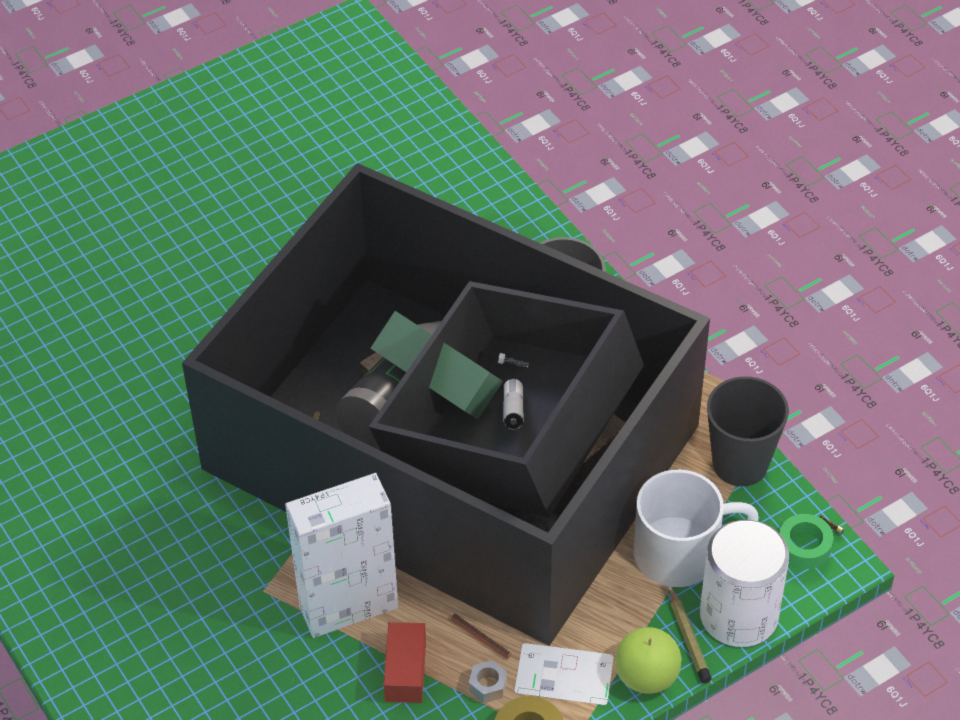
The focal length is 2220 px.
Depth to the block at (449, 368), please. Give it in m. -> around 2.11 metres
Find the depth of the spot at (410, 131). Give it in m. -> around 2.50 metres
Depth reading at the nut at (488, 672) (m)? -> around 2.05 metres
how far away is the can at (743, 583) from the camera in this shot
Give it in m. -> around 1.99 metres
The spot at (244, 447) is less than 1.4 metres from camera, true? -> no
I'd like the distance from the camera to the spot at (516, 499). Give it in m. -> around 2.01 metres
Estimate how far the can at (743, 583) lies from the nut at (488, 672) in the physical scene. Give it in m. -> around 0.25 metres
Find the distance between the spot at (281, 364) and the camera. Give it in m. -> around 2.25 metres
